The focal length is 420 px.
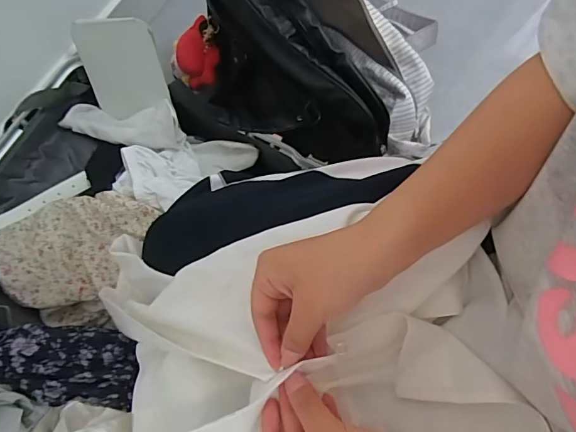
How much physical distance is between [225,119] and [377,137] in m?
0.209

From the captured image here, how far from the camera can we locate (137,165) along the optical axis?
0.623m

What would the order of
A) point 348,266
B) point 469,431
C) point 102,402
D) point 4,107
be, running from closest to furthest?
point 348,266 < point 469,431 < point 102,402 < point 4,107

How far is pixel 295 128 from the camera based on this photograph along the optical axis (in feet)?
2.049

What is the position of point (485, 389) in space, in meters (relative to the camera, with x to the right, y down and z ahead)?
(0.137, 0.121, 0.308)

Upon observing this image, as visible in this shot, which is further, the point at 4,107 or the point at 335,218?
the point at 4,107

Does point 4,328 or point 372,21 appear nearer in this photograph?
point 4,328

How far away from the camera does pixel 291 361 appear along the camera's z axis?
29.3cm

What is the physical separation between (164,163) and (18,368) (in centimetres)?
32.8

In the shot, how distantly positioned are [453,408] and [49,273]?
1.769 ft

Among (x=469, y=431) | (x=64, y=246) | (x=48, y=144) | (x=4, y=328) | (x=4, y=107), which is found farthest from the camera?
(x=4, y=107)

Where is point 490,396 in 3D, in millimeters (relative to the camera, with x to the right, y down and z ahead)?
(139, 124, 304)

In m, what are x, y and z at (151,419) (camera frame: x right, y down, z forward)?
(-0.122, 0.180, 0.368)

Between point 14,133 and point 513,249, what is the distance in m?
0.657

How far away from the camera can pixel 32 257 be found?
0.591 metres

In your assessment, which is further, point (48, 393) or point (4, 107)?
point (4, 107)

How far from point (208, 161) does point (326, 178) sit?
293mm

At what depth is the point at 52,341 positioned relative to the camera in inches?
18.72

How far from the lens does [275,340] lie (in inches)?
11.67

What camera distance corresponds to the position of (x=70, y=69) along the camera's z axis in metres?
0.642

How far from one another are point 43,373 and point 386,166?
1.448ft

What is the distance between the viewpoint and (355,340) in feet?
1.061

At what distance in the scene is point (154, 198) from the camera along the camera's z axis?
587mm
